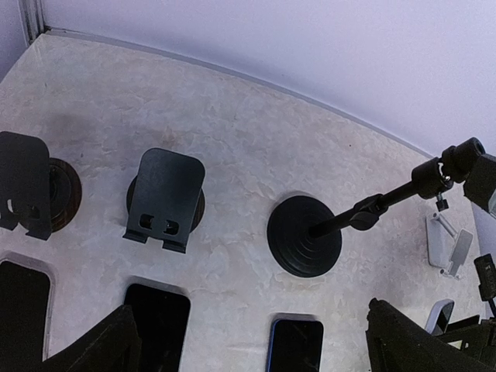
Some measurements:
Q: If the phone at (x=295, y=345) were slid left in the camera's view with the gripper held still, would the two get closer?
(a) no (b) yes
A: b
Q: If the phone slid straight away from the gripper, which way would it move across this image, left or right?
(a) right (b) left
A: a
